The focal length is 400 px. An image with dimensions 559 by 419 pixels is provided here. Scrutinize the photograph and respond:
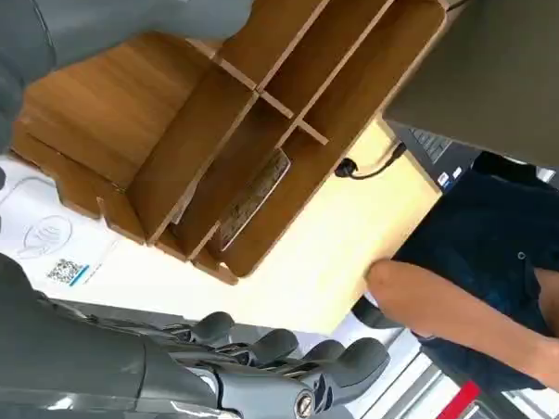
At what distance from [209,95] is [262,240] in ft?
0.294

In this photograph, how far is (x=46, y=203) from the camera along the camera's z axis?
0.256 metres

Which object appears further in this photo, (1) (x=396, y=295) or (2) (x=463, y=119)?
(1) (x=396, y=295)

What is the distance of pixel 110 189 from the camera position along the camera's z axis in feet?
0.780

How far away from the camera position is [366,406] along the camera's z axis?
3193 millimetres

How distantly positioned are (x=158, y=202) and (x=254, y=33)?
0.109 meters

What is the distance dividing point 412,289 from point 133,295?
1.332 ft

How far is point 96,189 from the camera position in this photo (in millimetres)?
226

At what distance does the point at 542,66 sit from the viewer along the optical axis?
0.287m

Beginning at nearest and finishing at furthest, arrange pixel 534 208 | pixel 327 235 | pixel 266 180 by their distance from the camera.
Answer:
pixel 266 180, pixel 327 235, pixel 534 208

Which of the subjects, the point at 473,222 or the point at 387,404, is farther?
the point at 387,404

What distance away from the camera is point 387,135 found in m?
0.468

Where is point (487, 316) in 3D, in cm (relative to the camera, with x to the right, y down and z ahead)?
(28.2, 14.6, 54.5)

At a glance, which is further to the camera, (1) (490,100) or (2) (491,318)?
(2) (491,318)

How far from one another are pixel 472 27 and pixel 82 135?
35.5 cm

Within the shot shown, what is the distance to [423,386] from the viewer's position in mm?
3775

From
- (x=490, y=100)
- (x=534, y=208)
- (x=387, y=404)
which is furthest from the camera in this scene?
(x=387, y=404)

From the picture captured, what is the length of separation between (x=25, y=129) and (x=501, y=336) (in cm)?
57.3

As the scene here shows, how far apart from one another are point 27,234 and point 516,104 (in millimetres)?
349

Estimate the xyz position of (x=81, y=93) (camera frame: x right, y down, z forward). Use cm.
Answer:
(-11.0, -6.4, 22.0)

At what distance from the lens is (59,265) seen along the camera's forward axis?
0.934 feet

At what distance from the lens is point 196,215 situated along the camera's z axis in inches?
9.30

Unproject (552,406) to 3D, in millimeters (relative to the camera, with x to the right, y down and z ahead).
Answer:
(2116, 1533, 3096)
